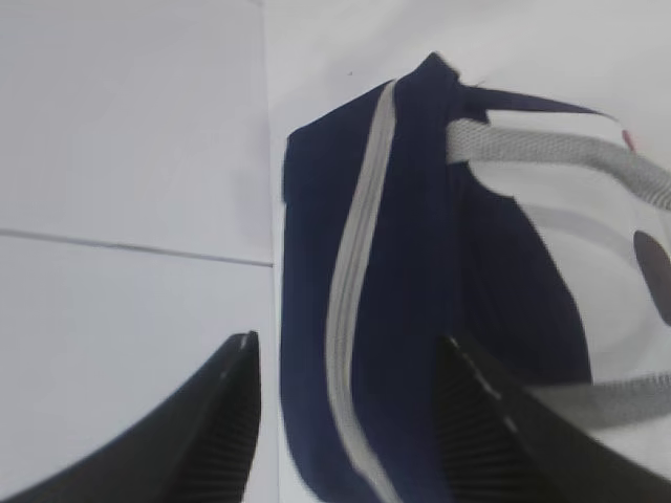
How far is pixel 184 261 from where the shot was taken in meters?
0.492

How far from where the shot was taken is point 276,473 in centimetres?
57.1

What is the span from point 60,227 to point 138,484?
403mm

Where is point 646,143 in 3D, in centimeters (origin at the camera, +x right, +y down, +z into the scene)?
(20.1, -5.9, 33.6)

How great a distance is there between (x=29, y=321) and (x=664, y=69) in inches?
18.54

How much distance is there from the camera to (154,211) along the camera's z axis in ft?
1.594

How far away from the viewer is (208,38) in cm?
61.8

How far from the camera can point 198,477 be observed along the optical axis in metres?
0.090

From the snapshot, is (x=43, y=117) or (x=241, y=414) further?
(x=43, y=117)

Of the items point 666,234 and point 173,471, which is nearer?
point 173,471

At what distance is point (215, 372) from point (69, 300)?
0.352m

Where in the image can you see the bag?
[419, 262]

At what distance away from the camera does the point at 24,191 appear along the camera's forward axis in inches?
16.09

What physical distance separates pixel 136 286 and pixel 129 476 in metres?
0.409

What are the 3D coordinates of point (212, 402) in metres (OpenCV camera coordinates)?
(-0.023, 0.031, 0.096)

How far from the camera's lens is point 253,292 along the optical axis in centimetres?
53.7

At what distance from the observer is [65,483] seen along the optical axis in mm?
70

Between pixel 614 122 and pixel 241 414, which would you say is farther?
pixel 614 122
